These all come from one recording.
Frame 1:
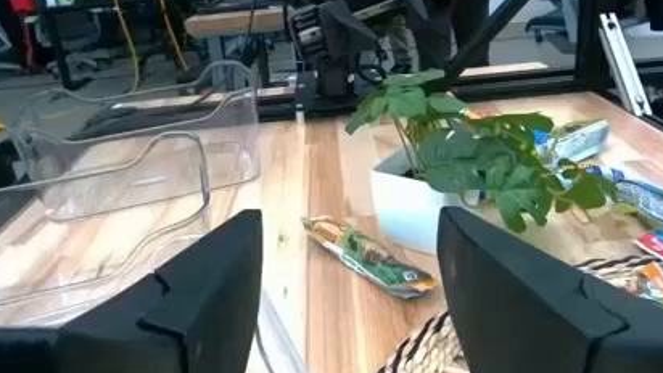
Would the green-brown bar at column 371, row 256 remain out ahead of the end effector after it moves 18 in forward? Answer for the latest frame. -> no
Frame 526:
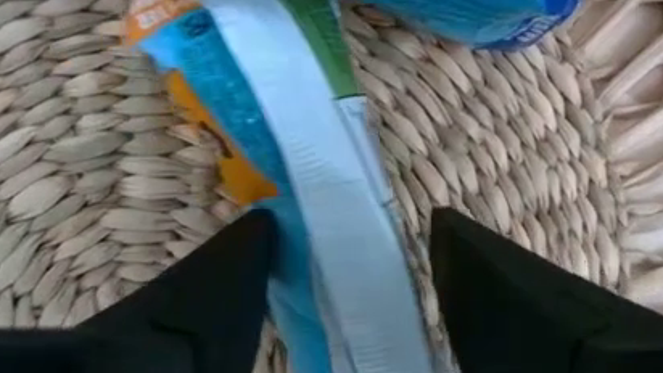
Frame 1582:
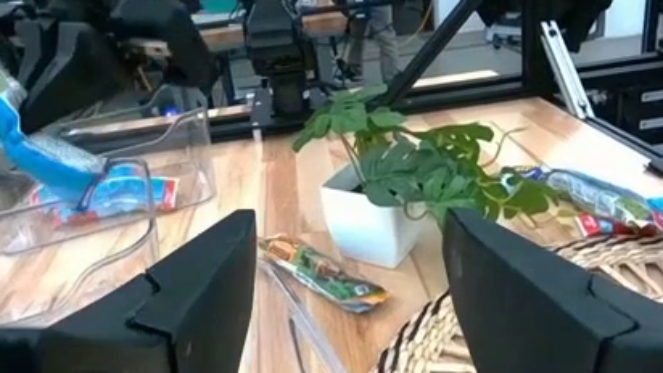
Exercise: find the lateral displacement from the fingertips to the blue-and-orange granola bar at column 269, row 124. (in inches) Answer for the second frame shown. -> left: 0.7
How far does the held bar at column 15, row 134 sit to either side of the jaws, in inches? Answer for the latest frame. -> left: 7.5
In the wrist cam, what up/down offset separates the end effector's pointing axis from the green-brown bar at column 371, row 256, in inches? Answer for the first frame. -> down: 6.6
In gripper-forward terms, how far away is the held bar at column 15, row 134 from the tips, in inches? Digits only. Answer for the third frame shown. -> 8.1
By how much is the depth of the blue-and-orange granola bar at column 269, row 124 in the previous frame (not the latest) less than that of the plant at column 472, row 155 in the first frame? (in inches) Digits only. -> 10.3
